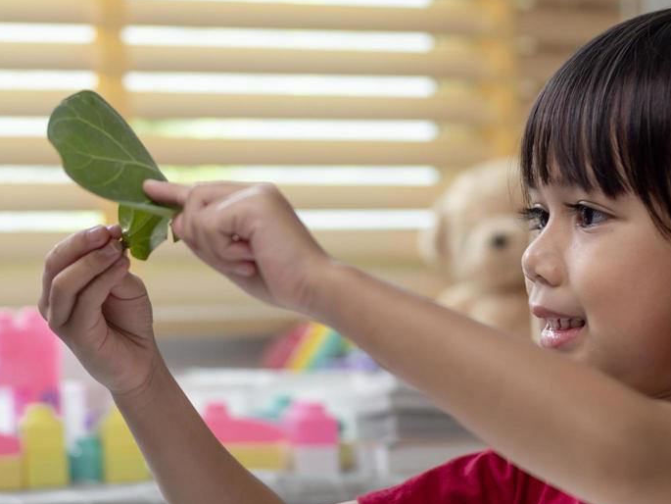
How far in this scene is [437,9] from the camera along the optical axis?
2.19 meters

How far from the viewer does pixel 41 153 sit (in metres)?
1.92

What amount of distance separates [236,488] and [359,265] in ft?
4.05

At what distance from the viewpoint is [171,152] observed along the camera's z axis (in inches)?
77.7

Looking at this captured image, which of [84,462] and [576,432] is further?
[84,462]

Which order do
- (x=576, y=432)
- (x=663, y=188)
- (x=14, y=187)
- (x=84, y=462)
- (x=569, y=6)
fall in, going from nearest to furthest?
(x=576, y=432), (x=663, y=188), (x=84, y=462), (x=14, y=187), (x=569, y=6)

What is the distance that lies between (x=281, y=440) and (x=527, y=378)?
860 millimetres

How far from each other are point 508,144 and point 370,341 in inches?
61.3

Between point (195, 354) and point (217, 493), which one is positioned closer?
point (217, 493)

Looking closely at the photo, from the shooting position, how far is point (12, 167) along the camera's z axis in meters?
1.92

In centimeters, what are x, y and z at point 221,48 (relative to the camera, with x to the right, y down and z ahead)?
(-16, -28, 205)

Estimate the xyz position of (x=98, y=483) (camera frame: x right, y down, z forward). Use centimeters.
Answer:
(-24, 23, 146)

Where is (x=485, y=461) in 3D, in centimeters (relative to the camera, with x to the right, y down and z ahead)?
(10, 13, 94)

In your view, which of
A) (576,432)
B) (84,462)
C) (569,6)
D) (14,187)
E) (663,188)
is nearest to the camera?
(576,432)

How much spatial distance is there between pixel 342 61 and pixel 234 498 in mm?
1318

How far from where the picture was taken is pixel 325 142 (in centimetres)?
210

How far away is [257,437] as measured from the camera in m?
1.47

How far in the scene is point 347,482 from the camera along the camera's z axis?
1.43m

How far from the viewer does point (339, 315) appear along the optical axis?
67 centimetres

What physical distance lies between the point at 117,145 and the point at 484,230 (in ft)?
3.88

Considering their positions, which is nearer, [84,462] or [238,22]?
[84,462]

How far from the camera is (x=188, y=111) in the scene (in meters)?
2.01

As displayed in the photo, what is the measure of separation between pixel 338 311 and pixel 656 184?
245mm
